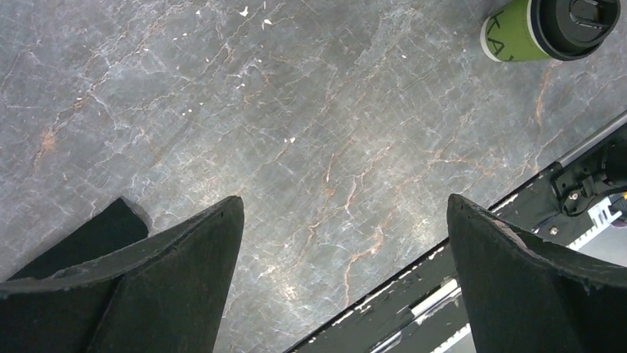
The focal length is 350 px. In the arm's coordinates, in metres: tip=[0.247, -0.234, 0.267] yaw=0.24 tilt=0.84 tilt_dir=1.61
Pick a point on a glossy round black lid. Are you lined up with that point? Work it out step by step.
Glossy round black lid: at (579, 6)
Where the gripper would land if it went straight down: (295, 159)
Offset right in the picture ≈ 0.255 m
Offset up in the picture ≈ 0.145 m
Picture right, in the arm's axes = (cos(yaw), sin(yaw)) = (cos(0.24), sin(0.24)) = (0.971, 0.238)
Picture up, in the arm's axes = (-sin(yaw), cos(yaw)) = (-0.238, 0.971)
Move = offset right × picture right + offset up × picture up = 0.255 × (0.971, 0.238) + 0.145 × (-0.238, 0.971) = (0.213, 0.201) m
New position = tip + move = (0.247, -0.234) + (0.213, 0.201) = (0.460, -0.033) m
Length of the move = √(0.213² + 0.201²) = 0.293 m
Lined up (within 0.02 m)? 0.293 ≥ 0.02, so no
